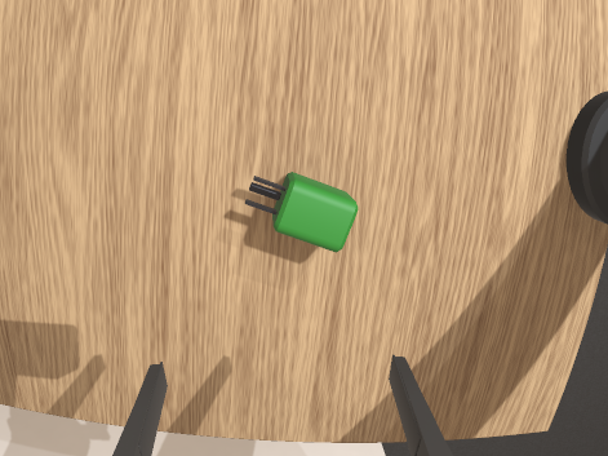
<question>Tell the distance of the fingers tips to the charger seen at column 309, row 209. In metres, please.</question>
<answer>Around 0.100 m</answer>
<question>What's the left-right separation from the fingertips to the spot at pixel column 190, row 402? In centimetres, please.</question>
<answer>5.4 cm left</answer>
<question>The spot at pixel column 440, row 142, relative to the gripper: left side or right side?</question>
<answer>Right</answer>
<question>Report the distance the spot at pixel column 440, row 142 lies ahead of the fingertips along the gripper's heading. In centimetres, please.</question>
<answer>Around 14.2 cm</answer>
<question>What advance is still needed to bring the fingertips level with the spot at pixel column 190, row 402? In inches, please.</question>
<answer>Around 4.4 in</answer>
